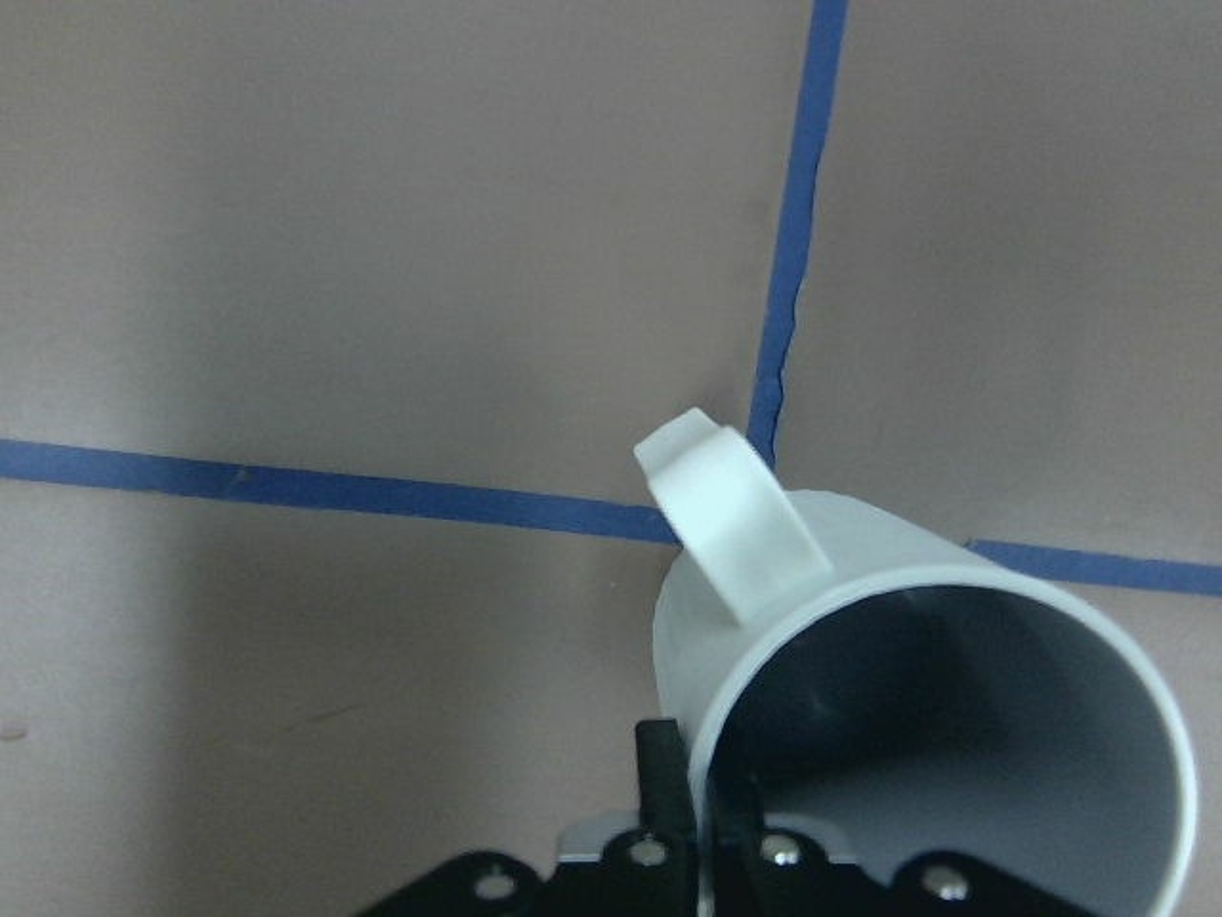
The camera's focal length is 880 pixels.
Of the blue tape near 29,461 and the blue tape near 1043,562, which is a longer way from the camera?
Of the two, the blue tape near 29,461 and the blue tape near 1043,562, the farther is the blue tape near 1043,562.
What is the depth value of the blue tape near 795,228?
From the viewpoint of this photo, the blue tape near 795,228 is 243mm away.
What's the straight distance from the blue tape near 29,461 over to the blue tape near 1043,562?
Measured point to point, the blue tape near 29,461 and the blue tape near 1043,562 are 281mm apart.
